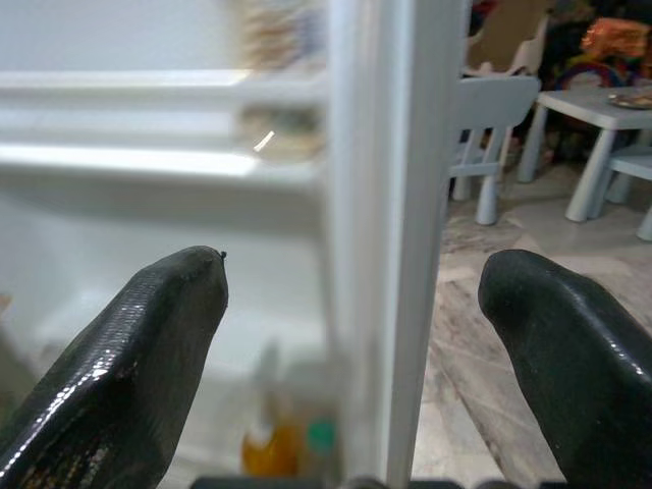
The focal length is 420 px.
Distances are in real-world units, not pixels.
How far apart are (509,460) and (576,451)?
0.989m

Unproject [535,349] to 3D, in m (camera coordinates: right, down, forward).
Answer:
(0.042, 0.021, 0.084)

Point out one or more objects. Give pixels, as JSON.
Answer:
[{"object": "orange bottle", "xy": [270, 443]}]

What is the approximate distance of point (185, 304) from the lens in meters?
0.074

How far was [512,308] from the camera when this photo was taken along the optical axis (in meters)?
0.093

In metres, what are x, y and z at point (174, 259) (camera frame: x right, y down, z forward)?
(-0.032, 0.003, 0.085)

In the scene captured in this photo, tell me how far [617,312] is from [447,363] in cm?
109.2

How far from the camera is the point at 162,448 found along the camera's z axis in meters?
0.070

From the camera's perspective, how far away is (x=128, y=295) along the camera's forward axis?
7.4cm

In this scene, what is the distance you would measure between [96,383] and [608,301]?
0.267ft

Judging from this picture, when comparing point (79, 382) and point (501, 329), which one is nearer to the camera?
point (79, 382)

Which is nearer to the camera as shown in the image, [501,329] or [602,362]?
[602,362]

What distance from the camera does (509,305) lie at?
94 mm

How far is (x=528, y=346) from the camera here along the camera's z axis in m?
0.087

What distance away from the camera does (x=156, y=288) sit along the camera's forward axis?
7.3cm

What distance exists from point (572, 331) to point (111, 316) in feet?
0.255

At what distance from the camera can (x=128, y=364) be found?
0.060 m
